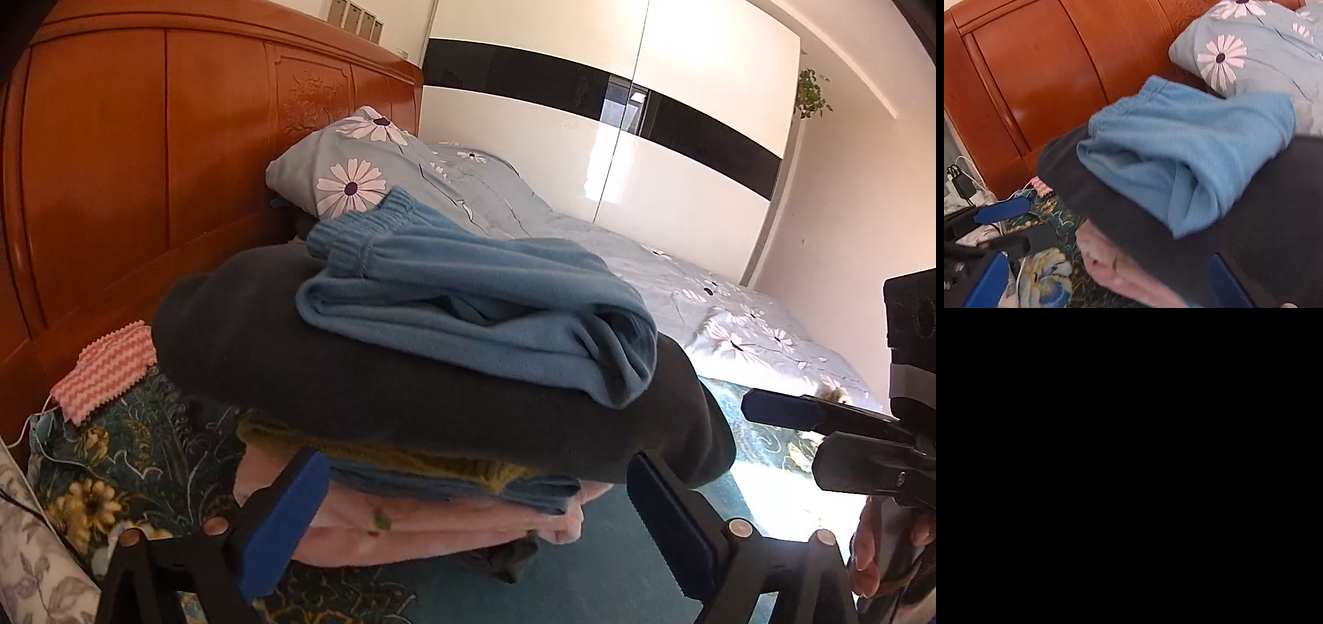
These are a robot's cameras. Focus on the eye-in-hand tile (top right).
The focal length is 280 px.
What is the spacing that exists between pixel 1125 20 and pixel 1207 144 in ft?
2.280

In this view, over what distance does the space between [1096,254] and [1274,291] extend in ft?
0.900

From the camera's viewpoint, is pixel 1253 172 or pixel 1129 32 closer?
pixel 1253 172

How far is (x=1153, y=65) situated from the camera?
0.810 m

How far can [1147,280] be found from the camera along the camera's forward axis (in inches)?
11.04

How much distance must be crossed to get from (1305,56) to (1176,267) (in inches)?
28.01

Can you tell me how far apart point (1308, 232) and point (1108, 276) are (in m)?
0.289

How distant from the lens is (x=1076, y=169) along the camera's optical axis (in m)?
0.312

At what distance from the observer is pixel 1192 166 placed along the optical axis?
6.77 inches

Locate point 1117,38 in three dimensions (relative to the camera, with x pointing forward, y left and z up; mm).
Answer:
(746, 40, 336)

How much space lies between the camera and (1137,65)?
788mm

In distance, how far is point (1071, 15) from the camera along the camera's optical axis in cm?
68.6

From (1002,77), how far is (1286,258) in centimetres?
71.8

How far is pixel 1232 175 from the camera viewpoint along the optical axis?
0.170 meters

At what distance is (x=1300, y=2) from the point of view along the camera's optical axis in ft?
3.591

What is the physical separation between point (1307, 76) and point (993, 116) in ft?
2.742

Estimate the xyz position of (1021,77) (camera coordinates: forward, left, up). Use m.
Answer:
(0.663, 0.292, 0.209)

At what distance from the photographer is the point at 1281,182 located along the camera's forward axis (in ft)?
0.598

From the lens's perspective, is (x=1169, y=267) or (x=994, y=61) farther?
(x=994, y=61)

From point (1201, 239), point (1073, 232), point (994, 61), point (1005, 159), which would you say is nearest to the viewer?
point (1201, 239)

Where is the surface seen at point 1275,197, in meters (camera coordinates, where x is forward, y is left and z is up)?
(0.172, -0.101, -0.028)

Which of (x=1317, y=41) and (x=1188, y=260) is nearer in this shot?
(x=1188, y=260)

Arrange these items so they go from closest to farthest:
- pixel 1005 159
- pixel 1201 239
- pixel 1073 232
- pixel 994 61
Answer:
1. pixel 1201 239
2. pixel 1073 232
3. pixel 994 61
4. pixel 1005 159
